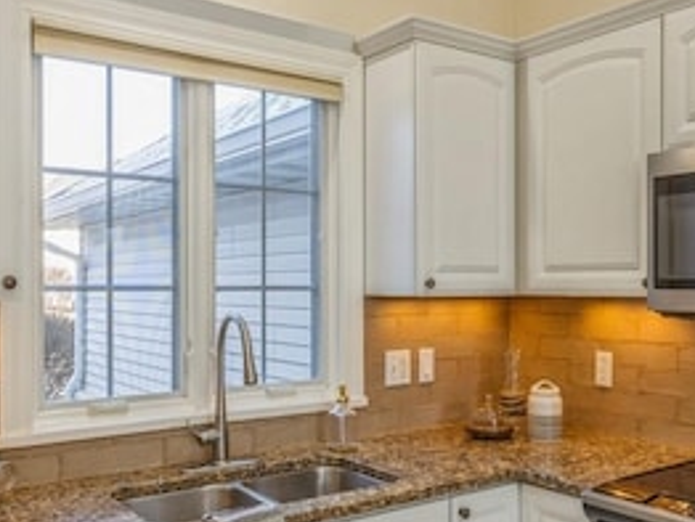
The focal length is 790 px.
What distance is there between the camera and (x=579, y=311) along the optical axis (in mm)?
2818

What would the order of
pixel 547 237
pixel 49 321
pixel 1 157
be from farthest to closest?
1. pixel 547 237
2. pixel 49 321
3. pixel 1 157

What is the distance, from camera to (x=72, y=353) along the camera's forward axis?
2199 millimetres

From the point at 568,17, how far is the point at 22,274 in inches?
81.8

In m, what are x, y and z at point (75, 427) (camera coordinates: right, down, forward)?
(-0.72, 0.45, 2.11)

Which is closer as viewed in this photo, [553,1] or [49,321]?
[49,321]

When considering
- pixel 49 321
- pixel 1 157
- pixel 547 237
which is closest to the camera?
pixel 1 157

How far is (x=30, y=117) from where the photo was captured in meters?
2.09

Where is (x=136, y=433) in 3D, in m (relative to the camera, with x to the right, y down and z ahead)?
(-0.59, 0.49, 2.21)

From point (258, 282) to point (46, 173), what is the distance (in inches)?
28.1

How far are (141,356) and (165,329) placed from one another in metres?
0.11

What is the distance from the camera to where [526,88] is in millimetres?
2652

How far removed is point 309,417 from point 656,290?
1.13 m

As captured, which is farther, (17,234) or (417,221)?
(417,221)

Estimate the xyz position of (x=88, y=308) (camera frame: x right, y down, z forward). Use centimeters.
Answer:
(-72, 14, 224)

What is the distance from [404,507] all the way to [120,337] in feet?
3.09

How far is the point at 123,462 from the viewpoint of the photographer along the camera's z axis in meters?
2.19

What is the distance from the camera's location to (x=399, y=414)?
8.98 ft

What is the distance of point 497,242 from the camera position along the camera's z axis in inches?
103

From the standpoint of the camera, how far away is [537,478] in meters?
2.16

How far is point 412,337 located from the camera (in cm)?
279

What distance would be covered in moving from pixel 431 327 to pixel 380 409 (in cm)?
36
